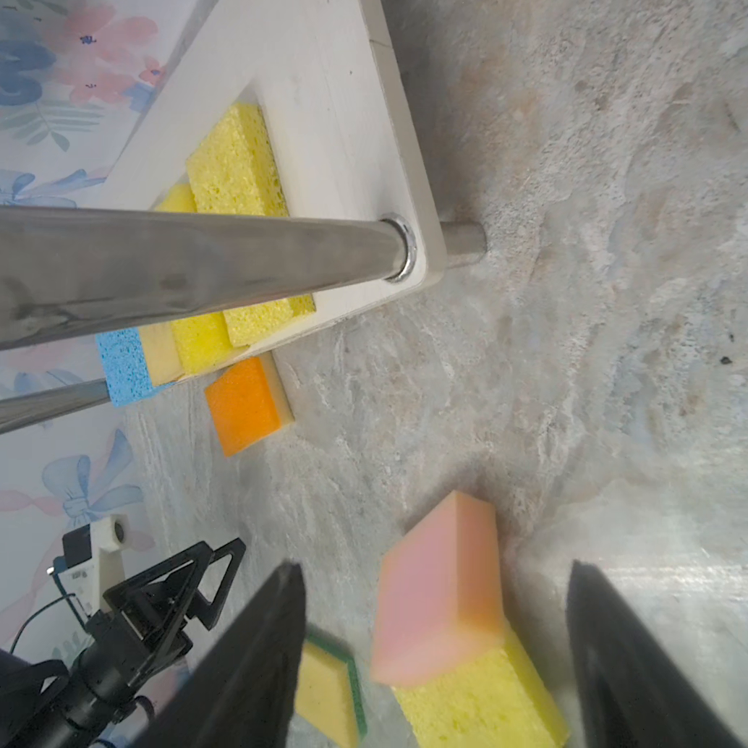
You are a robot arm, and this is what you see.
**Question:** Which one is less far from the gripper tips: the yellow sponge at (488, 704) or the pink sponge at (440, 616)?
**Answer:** The pink sponge.

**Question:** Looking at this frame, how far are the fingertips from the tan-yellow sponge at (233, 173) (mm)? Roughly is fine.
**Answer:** 257 mm.

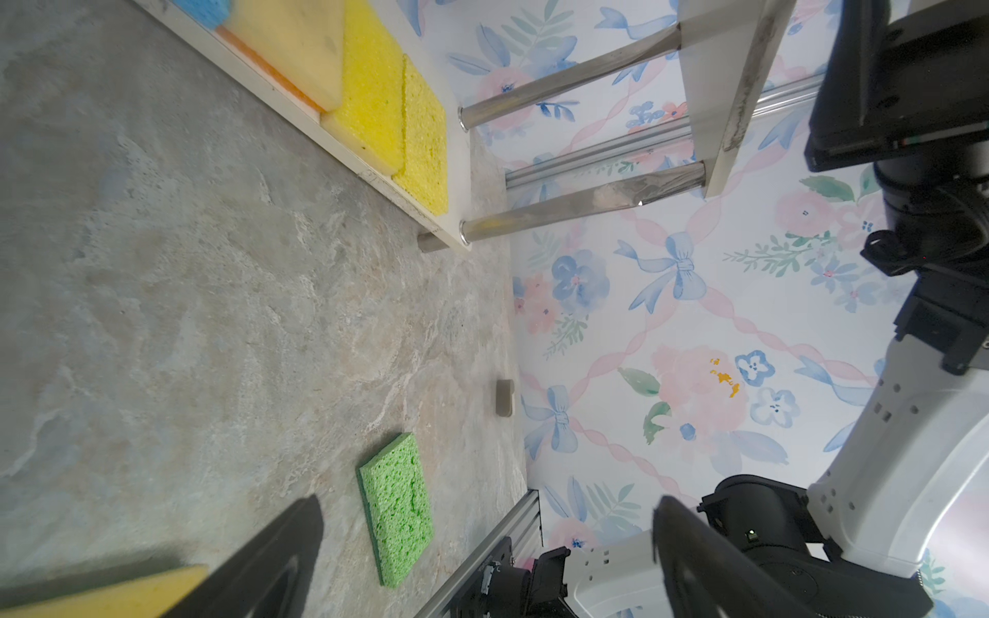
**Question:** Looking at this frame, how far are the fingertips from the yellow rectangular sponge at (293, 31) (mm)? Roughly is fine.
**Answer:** 267 mm.

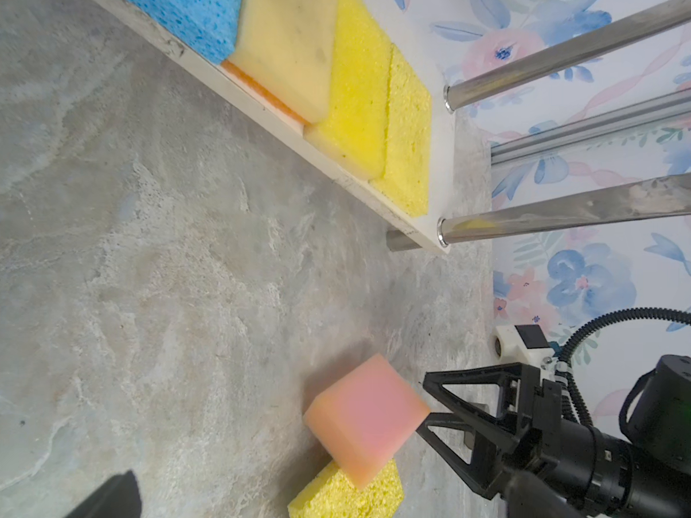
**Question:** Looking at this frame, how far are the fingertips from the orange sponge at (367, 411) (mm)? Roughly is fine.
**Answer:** 243 mm.

